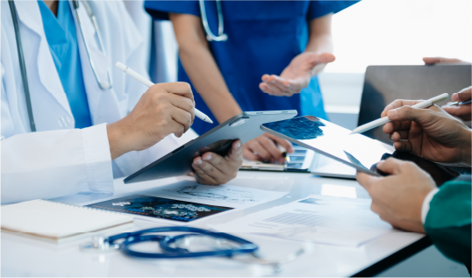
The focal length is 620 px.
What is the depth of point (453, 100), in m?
1.108
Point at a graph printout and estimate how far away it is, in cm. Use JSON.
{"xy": [315, 221], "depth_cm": 77.8}
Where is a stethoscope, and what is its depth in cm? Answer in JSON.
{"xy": [185, 244], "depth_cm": 67.4}
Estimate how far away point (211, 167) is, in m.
0.985
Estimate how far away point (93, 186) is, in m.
0.902
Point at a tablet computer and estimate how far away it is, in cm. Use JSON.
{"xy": [348, 146], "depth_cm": 88.6}
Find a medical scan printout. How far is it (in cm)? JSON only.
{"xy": [187, 202], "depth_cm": 87.0}
